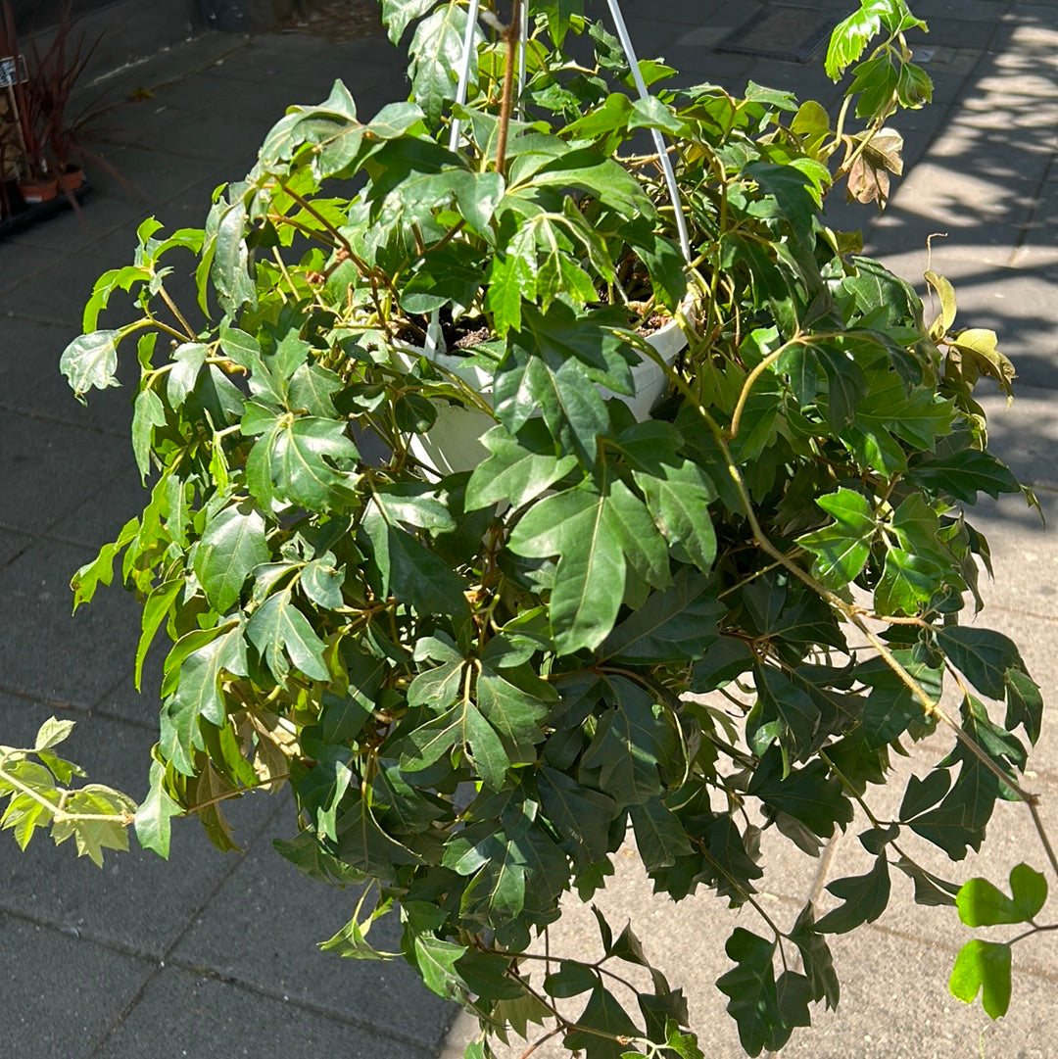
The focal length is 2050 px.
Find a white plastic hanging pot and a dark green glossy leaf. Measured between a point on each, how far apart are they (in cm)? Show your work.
White plastic hanging pot: at (473, 422), depth ≈ 131.8 cm
Dark green glossy leaf: at (630, 746), depth ≈ 125.5 cm
Offset across the image ≈ 22.4 cm
Depth offset = 131.8 - 125.5 = 6.3 cm
Total distance = √(offset across the image² + depth offset²) = √(22.4² + 6.3²) = 23.3 cm
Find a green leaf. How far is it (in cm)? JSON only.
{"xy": [577, 562], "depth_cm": 113.2}
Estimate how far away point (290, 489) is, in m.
1.20
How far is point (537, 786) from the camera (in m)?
1.28
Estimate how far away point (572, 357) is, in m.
1.14
